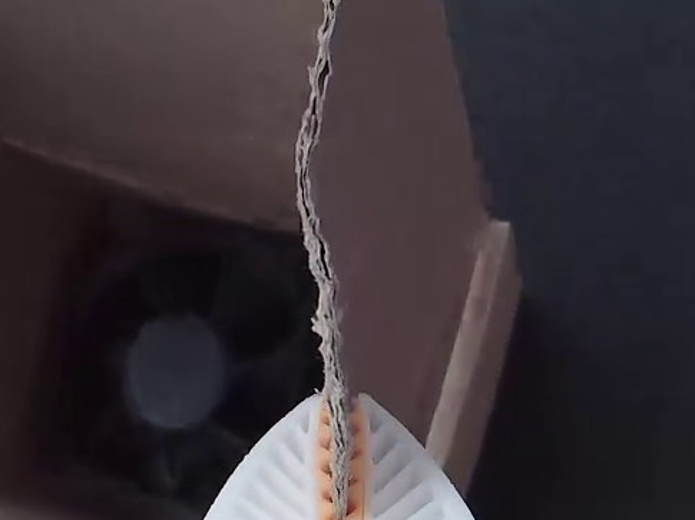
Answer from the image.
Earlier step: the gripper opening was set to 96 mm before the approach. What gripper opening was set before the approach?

96 mm

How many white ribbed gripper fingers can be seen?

Two

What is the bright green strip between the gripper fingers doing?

The strip isn't green; it's grey, and it runs up from between the fingers.

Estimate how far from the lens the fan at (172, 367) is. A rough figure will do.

27 centimeters

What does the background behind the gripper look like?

It is a dim scene with brownish panels and a dark area on the right.

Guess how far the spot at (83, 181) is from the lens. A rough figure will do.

27 centimeters

